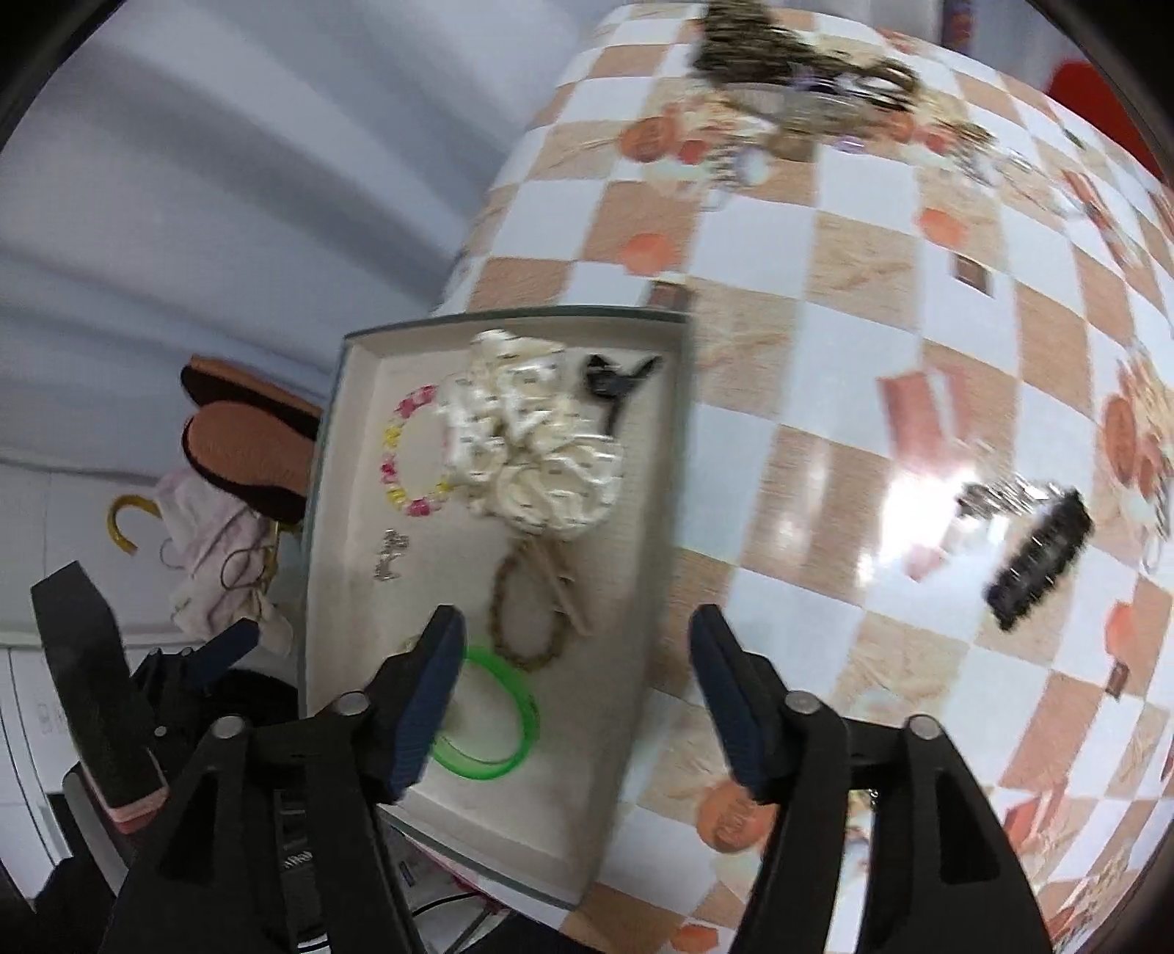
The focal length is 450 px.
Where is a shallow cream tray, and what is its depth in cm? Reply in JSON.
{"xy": [536, 826], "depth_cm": 20.6}
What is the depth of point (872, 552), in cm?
16.5
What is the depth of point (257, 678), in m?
0.577
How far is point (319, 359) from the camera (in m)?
0.485
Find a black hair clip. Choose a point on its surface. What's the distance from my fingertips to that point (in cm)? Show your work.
Where the fingertips would meet: pixel (578, 625), depth ≈ 12.9 cm
Black hair clip: pixel (605, 382), depth ≈ 19.6 cm
Forward = object depth - fingertip depth = 19.6 - 12.9 = 6.7 cm
Right of the fingertips ≈ 1.3 cm
Down from the fingertips ≈ -8.9 cm
Straight-line distance = √(forward² + right² + down²) = √(6.7² + 1.3² + (-8.9)²) = 11.2 cm
